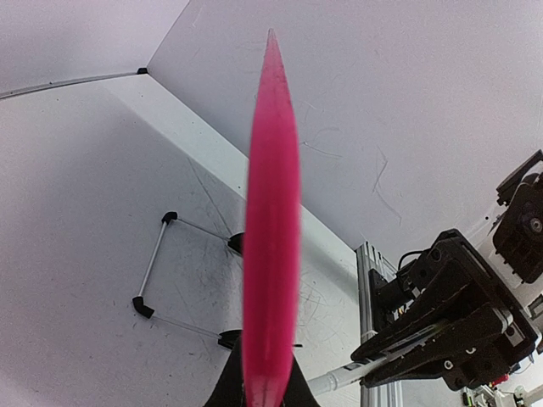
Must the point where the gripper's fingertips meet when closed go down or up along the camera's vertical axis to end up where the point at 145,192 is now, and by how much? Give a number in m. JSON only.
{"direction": "up", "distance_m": 0.061}

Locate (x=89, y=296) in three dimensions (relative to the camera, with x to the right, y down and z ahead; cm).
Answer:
(-16.9, 9.5, 23.4)

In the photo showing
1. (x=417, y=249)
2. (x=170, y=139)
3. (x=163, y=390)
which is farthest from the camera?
(x=417, y=249)

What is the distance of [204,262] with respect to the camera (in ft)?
1.216

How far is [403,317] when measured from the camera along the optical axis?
12.8cm

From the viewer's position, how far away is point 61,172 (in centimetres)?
30.0

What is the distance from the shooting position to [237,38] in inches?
23.74

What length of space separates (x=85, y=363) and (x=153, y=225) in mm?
199

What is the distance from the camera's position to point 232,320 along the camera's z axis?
0.332 m

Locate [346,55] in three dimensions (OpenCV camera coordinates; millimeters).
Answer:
(182, -316, 570)

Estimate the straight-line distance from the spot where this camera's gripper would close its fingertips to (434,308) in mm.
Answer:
95

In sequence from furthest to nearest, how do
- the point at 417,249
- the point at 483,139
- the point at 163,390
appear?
the point at 417,249 → the point at 483,139 → the point at 163,390

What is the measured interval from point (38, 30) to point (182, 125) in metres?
0.352

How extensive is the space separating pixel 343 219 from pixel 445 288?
1.991ft

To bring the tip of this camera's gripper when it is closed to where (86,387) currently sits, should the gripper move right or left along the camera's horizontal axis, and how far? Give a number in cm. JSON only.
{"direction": "left", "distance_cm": 14.9}

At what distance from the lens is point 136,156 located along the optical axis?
41.8 centimetres

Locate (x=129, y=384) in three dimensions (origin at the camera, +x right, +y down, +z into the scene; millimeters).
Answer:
(-120, 166, 201)

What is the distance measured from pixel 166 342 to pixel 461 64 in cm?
75.6

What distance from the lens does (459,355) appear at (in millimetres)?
126

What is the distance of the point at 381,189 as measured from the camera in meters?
0.676

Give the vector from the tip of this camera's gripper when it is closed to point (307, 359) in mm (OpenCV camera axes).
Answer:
(61, 174, 267)

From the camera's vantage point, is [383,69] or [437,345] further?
[383,69]

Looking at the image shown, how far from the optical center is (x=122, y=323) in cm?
23.9

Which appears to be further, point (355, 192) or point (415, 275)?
point (355, 192)

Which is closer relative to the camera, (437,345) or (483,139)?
(437,345)

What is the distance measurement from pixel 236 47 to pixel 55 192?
20.26 inches

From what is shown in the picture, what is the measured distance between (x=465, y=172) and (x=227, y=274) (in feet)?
2.030
